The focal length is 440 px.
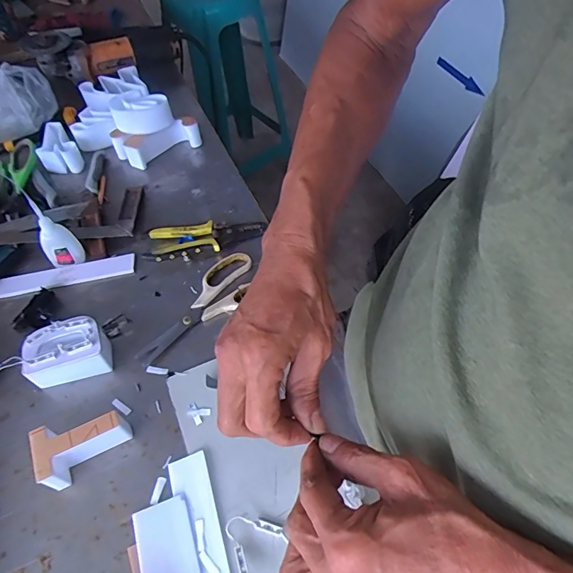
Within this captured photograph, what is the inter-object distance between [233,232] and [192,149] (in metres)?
0.224

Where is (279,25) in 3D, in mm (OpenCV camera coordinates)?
(-40, -1391, 2351)

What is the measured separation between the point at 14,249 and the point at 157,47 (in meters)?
0.542

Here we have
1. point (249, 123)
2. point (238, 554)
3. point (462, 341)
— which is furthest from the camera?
point (249, 123)

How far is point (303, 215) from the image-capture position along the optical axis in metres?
0.307

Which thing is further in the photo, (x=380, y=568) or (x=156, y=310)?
(x=156, y=310)

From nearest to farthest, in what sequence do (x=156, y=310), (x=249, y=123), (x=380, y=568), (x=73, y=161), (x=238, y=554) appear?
1. (x=380, y=568)
2. (x=238, y=554)
3. (x=156, y=310)
4. (x=73, y=161)
5. (x=249, y=123)

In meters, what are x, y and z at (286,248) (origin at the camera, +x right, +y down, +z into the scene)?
(0.000, -0.026, 0.301)

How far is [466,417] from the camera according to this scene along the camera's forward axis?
24.0 centimetres

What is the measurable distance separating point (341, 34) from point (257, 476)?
41.3 centimetres

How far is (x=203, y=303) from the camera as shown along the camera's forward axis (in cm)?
55.5

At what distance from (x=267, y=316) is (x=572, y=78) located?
0.619ft

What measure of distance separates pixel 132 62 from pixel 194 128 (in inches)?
10.80

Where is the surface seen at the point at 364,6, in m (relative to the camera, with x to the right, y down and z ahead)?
(0.062, -0.220, 0.346)

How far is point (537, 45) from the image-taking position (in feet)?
0.650

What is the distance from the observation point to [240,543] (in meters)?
0.395

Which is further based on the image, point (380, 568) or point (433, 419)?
point (433, 419)

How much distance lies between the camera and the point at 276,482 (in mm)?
432

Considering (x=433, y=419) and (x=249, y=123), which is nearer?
(x=433, y=419)

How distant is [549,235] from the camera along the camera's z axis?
21.2 centimetres

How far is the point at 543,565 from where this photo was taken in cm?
20.5

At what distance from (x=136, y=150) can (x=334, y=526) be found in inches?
25.02

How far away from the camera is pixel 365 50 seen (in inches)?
14.25
